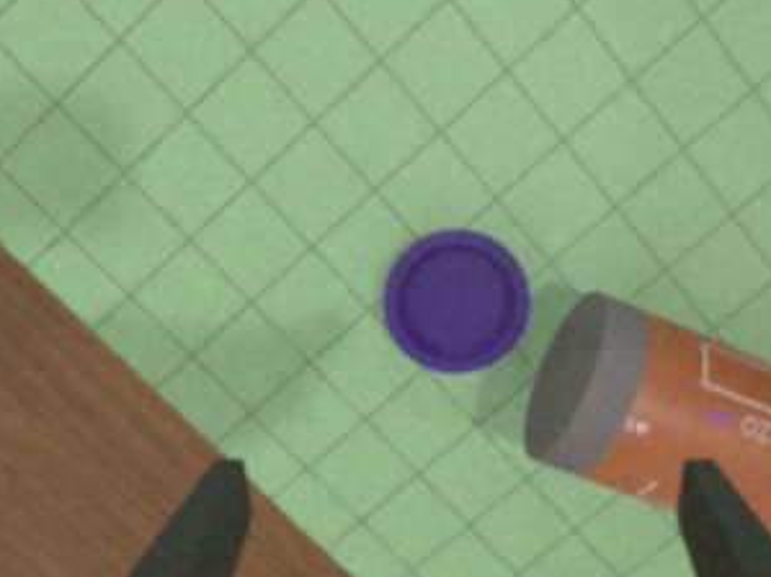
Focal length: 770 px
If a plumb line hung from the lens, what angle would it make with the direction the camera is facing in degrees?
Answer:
11
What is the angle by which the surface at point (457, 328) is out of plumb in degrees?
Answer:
90
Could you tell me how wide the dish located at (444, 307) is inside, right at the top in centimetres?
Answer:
4
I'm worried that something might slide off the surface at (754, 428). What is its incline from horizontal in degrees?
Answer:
24
